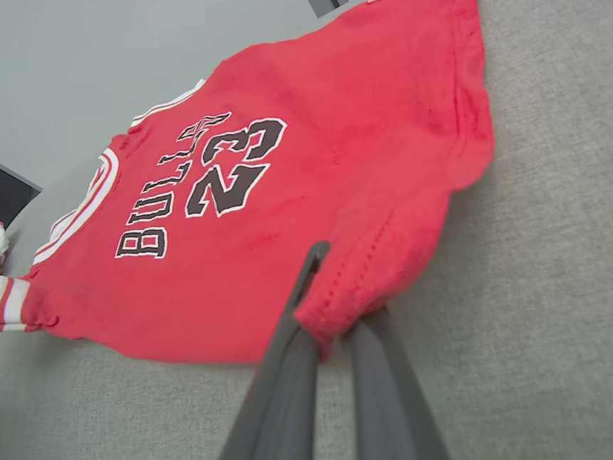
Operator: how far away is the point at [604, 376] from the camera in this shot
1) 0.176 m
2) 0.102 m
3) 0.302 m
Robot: 2
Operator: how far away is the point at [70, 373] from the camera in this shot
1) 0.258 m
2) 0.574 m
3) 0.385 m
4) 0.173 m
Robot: 1
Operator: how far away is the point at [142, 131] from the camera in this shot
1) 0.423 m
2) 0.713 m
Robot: 1
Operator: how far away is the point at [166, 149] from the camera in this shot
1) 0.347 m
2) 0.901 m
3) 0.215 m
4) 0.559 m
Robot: 1
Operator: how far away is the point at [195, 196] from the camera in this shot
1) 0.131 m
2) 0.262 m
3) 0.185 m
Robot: 2
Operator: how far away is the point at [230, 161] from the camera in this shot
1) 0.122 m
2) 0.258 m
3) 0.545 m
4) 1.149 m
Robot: 2
